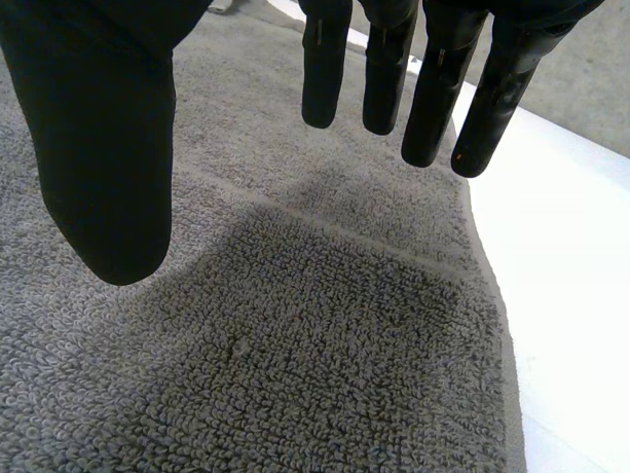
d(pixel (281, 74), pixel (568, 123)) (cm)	45.0
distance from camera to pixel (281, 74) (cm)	33.2
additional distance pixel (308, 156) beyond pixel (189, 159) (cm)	3.5
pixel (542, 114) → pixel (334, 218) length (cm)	52.4
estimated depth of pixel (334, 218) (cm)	19.1
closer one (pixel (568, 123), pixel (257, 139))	pixel (257, 139)
